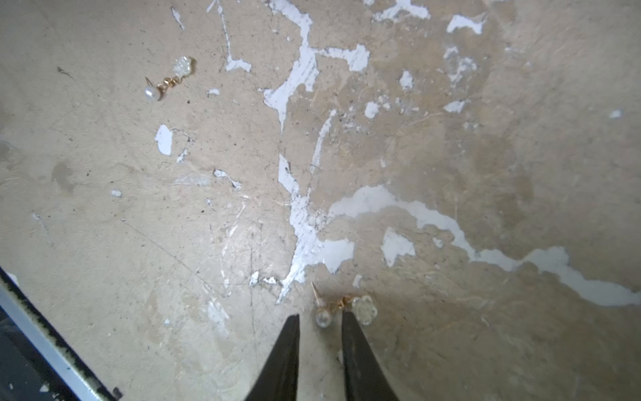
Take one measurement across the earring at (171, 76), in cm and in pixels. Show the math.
Actual size ≈ 3.1 cm
Edge pixels: (144, 93), (191, 65)
Size in pixels = sqrt((191 - 144)^2 + (93 - 65)^2) = 55 px
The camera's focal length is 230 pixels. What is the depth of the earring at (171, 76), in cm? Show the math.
Distance = focal length * actual size / size in pixels = 230 * 3.1 / 55 = 13.0 cm
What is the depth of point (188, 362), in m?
0.12
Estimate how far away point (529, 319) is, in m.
0.10
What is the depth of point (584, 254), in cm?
9.6
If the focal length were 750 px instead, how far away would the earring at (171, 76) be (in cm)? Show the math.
Distance = focal length * actual size / size in pixels = 750 * 3.1 / 55 = 42.3 cm
